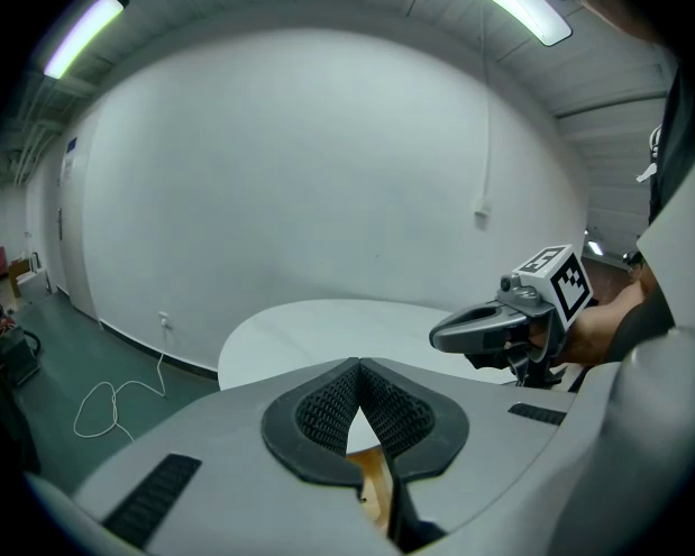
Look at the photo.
How do the point at [401, 281] and the point at [338, 156] compare, which is closer to the camera? Return JSON.
Answer: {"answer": "point at [338, 156]"}
In terms of distance to the camera, which is greater: the point at [215, 312] or the point at [311, 355]? Return JSON.
Answer: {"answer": "point at [215, 312]"}
What's the camera's distance to the point at [474, 228] (m)? Return JSON.
Answer: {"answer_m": 0.762}
Quick check: how far is the point at [311, 355] from the point at [401, 281] (m)? Return JSON.
Answer: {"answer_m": 0.568}
Please tell me the depth of the point at [357, 222] as seen from the camera. (Unit: m) Return JSON.
Answer: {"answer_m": 0.726}
Estimate the camera's range to the point at [248, 221]. (Unit: m) Return JSON.
Answer: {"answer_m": 0.688}
